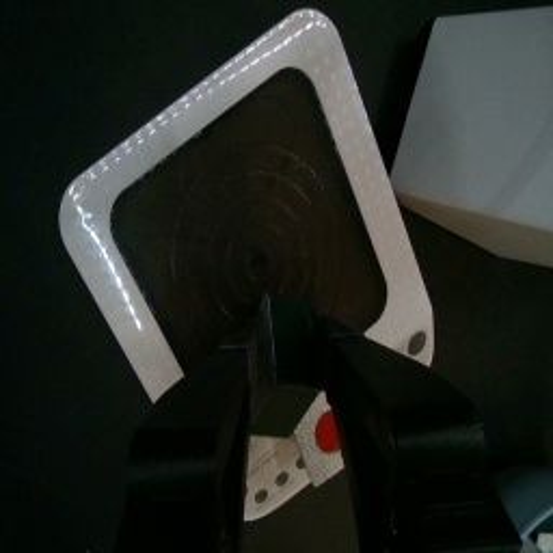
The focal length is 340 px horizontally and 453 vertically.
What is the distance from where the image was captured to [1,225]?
0.486ft

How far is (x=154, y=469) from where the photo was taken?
0.227 ft

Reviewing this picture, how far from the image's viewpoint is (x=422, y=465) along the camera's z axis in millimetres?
71

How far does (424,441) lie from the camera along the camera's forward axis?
71 millimetres

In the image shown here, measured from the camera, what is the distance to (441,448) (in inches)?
2.79

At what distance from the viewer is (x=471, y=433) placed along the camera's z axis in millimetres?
71

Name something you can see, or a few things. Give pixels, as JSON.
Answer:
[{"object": "stove", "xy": [251, 217]}, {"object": "white block", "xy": [487, 130]}]

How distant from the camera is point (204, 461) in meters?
0.07
